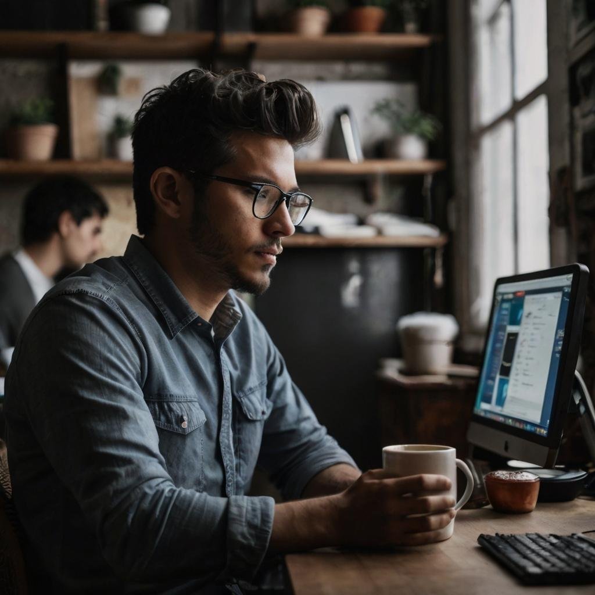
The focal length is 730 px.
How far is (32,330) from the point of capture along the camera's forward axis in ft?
3.85

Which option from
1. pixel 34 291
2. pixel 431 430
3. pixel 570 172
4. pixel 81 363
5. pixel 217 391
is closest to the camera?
pixel 81 363

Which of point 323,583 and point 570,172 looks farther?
point 570,172

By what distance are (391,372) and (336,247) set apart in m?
0.84

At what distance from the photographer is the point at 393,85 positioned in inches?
155

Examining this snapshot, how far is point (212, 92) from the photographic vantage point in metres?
1.46

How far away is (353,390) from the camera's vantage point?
380 cm

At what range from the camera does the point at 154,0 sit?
368 centimetres

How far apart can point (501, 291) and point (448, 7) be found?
104 inches

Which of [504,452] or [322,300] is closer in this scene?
[504,452]

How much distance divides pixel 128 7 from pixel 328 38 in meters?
1.00

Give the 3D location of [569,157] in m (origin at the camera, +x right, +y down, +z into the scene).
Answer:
(0.87, -0.45, 2.34)

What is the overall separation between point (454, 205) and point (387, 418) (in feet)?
3.99

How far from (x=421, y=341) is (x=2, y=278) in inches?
76.5

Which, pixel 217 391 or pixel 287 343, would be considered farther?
pixel 287 343

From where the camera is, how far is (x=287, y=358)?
3783 millimetres

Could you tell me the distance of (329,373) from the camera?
3801mm

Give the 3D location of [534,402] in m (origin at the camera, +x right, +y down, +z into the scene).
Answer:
(0.44, 0.19, 1.36)

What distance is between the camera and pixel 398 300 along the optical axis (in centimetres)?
387

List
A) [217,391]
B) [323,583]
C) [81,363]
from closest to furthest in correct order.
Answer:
[323,583], [81,363], [217,391]

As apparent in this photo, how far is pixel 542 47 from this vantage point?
2785 mm

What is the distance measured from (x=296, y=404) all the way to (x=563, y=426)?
2.04 feet

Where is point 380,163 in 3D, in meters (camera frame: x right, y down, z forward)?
(0.41, -0.66, 3.62)
